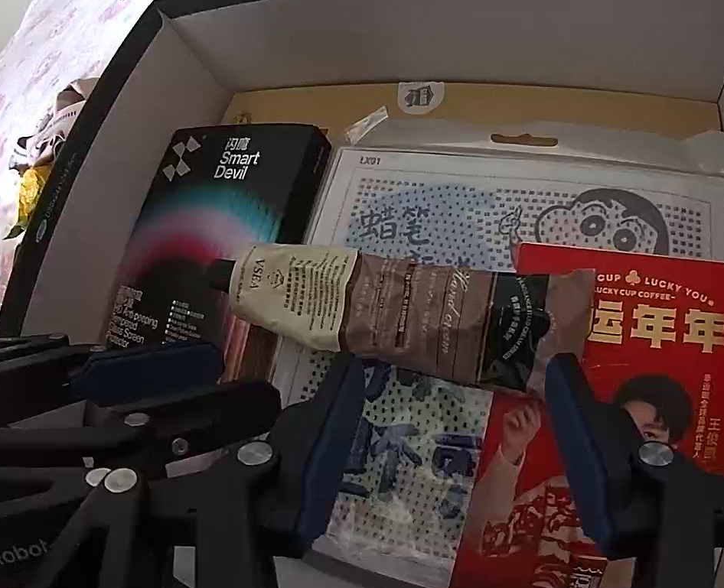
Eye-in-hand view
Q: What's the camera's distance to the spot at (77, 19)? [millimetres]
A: 563 millimetres.
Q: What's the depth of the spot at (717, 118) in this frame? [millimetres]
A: 158 millimetres.
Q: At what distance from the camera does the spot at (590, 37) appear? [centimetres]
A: 15.6 centimetres.
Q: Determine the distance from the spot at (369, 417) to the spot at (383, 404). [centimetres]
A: 0.7 centimetres.
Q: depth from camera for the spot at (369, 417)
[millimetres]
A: 171 millimetres.
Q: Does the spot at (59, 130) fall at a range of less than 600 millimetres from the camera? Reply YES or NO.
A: YES.
